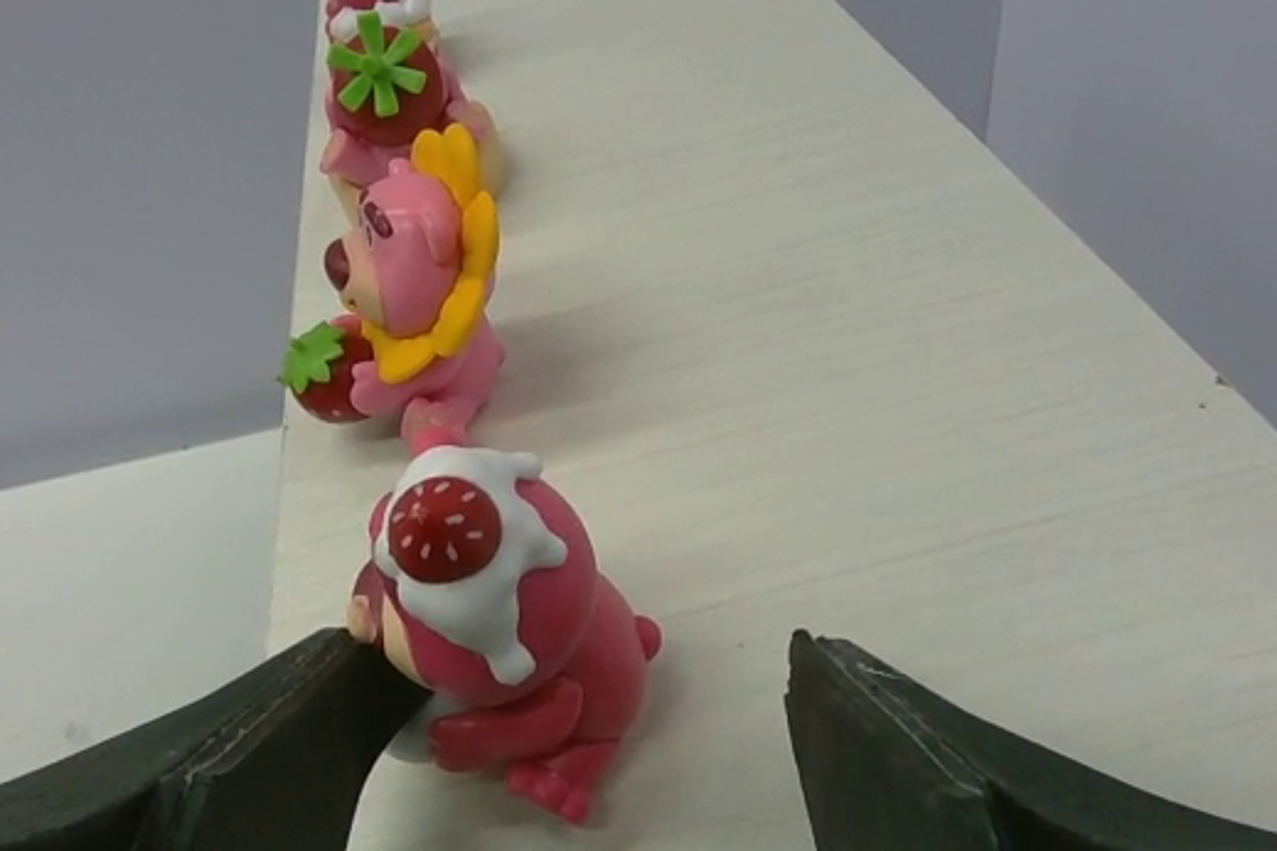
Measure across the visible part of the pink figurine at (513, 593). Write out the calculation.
Real span ≈ 4.1 cm
Edges: (445, 768), (553, 491)
Span in the image = √((553 - 445)² + (768 - 491)²) = 297 px
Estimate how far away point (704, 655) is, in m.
0.15
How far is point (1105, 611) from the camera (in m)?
0.15
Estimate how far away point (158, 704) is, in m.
0.61
